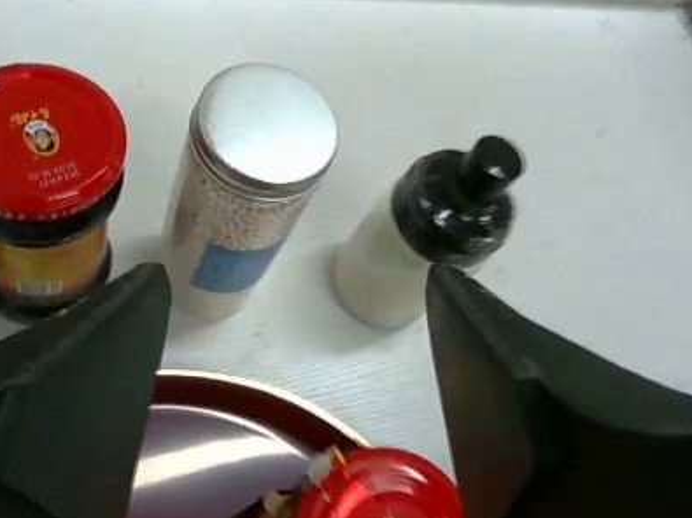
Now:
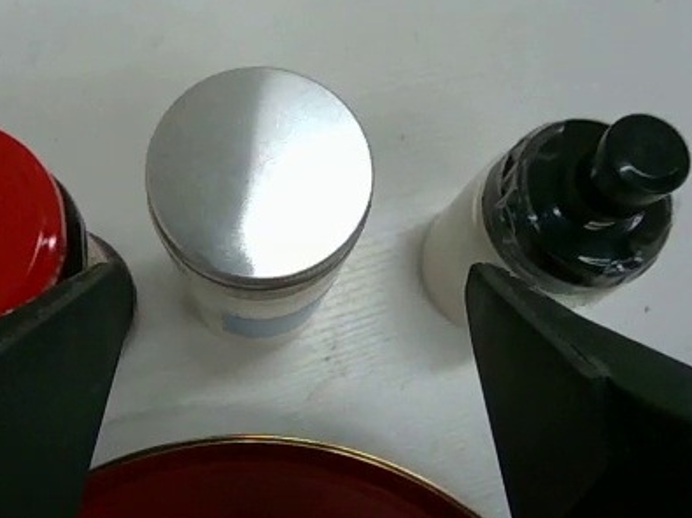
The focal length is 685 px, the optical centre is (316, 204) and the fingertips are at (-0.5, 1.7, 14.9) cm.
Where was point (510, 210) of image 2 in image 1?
[412, 199]
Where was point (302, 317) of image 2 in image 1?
[256, 270]
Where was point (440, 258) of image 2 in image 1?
[351, 260]
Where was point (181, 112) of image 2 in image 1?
[222, 82]
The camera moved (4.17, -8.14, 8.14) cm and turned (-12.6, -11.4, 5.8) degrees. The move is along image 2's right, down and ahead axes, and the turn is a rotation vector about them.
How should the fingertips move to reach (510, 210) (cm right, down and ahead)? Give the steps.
In image 1: (412, 199)
Lens distortion: small
Corrected for the turn = (412, 199) rotated by (12.6, 11.4, -5.8) degrees = (553, 23)
Shift in y = 23 − 210 = -187 px
Pixels from centre = 23 − 204 = -181 px
Depth = (focal length × move down − pixels from centre × move ahead) ÷ shift = (685 × (-8.14) − (-181) × 8.14) ÷ (-187) = (-5575.9 − (-1473.34)) ÷ (-187) = -4102.56 ÷ (-187) = 21.9 cm
Right of the camera = (x − centre x) × depth ÷ focal length = (510 − 316) × 21.9 ÷ 685 = 6.2 cm
Down from the camera = (y − centre y) × depth ÷ focal length = (210 − 204) × 21.9 ÷ 685 = 0.2 cm
Offset = (right, down, depth) − fingertips = (6.2, 0.2, 21.9) − (-0.5, 1.7, 14.9) = (6.7, -1.5, 7.0) cm
Between the fingers? no
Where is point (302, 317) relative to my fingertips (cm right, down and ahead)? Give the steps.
In image 1: (256, 270)
Lens distortion: small
Corrected for the turn = (256, 270) rotated by (12.6, 11.4, -5.8) degrees = (392, 117)
Shift in y = 117 − 317 = -200 px
Pixels from centre = 117 − 204 = -87 px
Depth = (focal length × move down − pixels from centre × move ahead) ÷ shift = (685 × (-8.14) − (-87) × 8.14) ÷ (-200) = (-5575.9 − (-708.18)) ÷ (-200) = -4867.72 ÷ (-200) = 24.3 cm
Right of the camera = (x − centre x) × depth ÷ focal length = (302 − 316) × 24.3 ÷ 685 = -0.5 cm
Down from the camera = (y − centre y) × depth ÷ focal length = (317 − 204) × 24.3 ÷ 685 = 4.0 cm
Offset = (right, down, depth) − fingertips = (-0.5, 4.0, 24.3) − (-0.5, 1.7, 14.9) = (0.0, 2.3, 9.4) cm
Between the fingers? no
